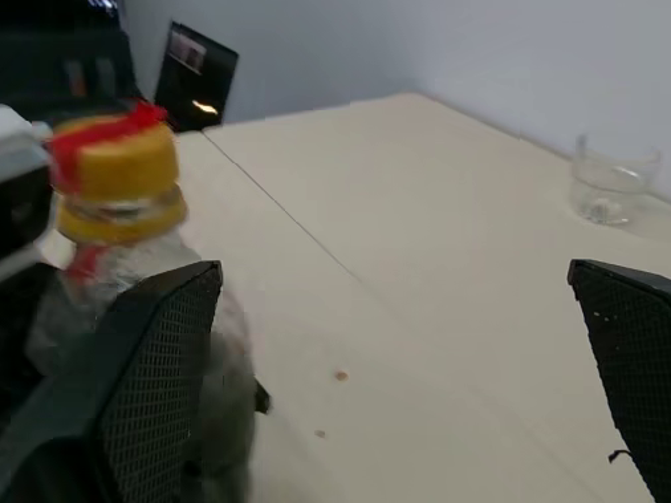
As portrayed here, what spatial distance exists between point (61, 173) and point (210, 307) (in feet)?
0.203

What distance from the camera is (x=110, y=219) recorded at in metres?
0.137

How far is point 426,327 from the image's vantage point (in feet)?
1.339

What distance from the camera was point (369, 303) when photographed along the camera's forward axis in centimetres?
43.1

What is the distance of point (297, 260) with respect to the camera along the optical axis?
478 mm

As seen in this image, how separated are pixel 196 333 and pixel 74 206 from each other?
0.220ft

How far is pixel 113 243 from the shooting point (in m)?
0.140

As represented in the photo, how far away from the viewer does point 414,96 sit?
0.868m

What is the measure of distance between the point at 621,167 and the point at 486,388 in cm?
29.8

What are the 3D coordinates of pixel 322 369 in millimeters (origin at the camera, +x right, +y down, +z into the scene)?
(-8, 81, 372)

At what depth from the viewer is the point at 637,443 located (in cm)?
8.1

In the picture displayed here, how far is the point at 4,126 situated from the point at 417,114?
70.3 cm

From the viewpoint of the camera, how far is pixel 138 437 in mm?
67

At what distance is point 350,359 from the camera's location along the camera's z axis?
380mm

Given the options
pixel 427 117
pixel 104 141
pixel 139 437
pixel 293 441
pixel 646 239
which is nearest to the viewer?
pixel 139 437

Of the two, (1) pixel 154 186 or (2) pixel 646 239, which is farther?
(2) pixel 646 239

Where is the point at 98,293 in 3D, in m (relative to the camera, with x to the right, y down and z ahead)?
(-0.064, 0.011, 0.145)

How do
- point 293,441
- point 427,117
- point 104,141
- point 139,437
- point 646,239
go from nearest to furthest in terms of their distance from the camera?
point 139,437
point 104,141
point 293,441
point 646,239
point 427,117

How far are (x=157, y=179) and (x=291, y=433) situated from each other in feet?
0.756

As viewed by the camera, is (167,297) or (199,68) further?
(199,68)

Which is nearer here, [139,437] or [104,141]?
[139,437]

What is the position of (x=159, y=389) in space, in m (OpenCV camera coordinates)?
(-0.024, 0.019, 0.074)

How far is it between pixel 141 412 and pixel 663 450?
2.81 inches
